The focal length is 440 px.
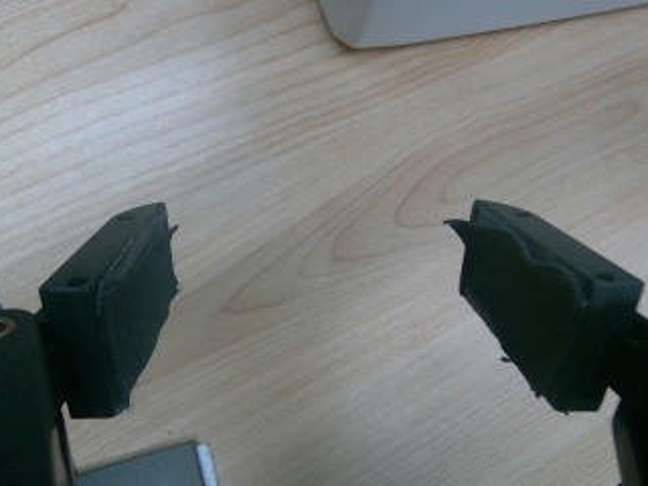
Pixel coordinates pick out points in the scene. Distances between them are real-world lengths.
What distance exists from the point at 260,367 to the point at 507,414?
0.099 metres

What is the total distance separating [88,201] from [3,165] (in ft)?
0.115

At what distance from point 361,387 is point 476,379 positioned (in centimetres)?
4.7

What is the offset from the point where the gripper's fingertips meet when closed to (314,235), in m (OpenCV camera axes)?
(0.000, 0.002, 0.067)

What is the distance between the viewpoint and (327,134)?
18.3cm

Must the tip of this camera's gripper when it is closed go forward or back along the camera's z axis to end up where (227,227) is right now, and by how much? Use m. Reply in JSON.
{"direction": "forward", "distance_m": 0.062}

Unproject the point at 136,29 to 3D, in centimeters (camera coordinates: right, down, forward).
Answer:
(-7.7, -8.8, 17.5)

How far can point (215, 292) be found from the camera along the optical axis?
16.5cm

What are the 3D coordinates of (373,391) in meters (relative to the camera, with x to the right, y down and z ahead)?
(0.019, 0.057, 0.169)

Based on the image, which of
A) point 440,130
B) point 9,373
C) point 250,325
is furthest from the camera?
point 440,130

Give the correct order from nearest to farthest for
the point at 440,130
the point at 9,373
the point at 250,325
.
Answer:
the point at 9,373 < the point at 250,325 < the point at 440,130

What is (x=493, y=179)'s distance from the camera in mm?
193

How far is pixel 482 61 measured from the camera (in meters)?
0.201

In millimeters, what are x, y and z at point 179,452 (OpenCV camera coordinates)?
(-51, 74, 151)

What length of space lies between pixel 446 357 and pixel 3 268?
0.562 ft

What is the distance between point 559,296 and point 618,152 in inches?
6.49

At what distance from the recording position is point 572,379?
78mm

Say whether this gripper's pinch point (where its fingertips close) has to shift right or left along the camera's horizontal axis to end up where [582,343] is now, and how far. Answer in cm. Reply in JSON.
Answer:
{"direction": "right", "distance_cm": 4.6}

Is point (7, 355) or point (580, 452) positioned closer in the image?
point (7, 355)

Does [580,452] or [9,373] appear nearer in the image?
[9,373]

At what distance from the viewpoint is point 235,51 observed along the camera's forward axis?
181 mm

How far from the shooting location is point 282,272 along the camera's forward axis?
170mm

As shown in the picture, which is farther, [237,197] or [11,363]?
[237,197]

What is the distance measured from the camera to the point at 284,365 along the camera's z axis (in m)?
0.165

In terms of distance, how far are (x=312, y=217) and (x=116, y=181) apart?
78 mm

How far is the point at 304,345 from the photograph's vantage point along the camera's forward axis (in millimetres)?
167

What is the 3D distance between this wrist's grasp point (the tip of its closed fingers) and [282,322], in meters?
0.070
